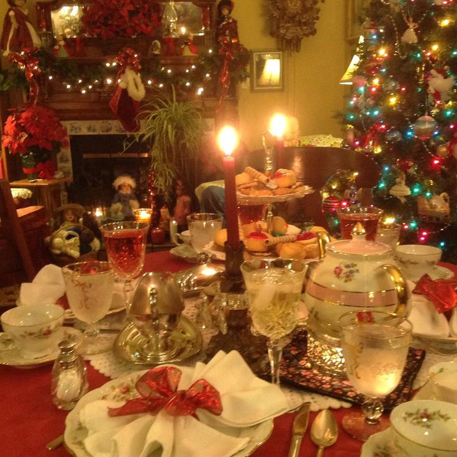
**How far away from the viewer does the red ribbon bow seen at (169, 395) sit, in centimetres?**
94.9 centimetres

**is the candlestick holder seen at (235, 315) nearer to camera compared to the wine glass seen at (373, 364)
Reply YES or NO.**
NO

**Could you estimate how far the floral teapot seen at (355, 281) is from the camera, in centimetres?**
107.1 centimetres

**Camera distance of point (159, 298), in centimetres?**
114.0 centimetres

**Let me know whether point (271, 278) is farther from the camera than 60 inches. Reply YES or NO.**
NO

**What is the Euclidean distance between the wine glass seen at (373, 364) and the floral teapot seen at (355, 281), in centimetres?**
16.6 centimetres

